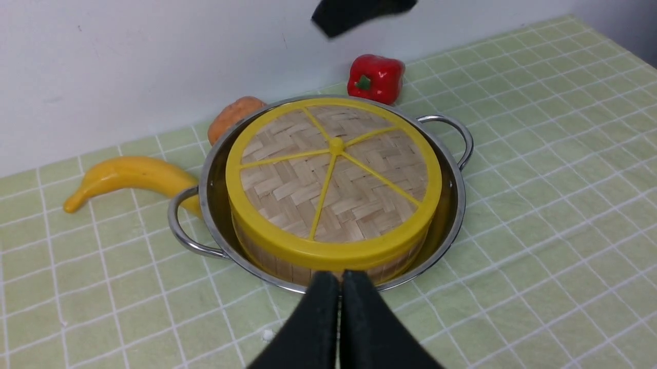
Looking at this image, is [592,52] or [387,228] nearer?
[387,228]

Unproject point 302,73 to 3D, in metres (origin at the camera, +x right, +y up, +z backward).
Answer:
(-0.041, 0.168, -0.663)

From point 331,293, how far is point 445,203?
408mm

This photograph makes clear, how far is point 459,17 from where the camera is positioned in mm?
746

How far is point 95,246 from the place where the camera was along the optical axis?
19.50 inches

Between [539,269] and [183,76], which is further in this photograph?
[183,76]

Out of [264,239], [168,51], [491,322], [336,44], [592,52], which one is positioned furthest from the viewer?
[592,52]

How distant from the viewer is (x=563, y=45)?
81.4 centimetres

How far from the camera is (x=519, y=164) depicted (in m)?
0.619

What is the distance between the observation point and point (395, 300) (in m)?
0.477

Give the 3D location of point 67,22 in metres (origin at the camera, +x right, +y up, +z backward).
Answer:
(-0.262, 0.167, -0.463)

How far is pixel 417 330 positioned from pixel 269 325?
14.5 centimetres

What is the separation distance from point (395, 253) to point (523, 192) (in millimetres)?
255

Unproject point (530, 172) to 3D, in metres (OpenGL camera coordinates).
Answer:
(0.263, 0.024, -0.613)

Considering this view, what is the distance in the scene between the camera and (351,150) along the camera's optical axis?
47.0 centimetres

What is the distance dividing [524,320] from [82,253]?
0.463m

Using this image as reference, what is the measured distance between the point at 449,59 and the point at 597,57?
263 mm

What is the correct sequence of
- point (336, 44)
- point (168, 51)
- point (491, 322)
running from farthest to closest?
point (336, 44), point (168, 51), point (491, 322)

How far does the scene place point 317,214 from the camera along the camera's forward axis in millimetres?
420

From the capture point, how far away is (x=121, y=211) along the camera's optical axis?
526 millimetres

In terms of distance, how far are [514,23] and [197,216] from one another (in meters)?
0.653

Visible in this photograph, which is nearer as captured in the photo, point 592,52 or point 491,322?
point 491,322

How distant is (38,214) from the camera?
0.518 meters
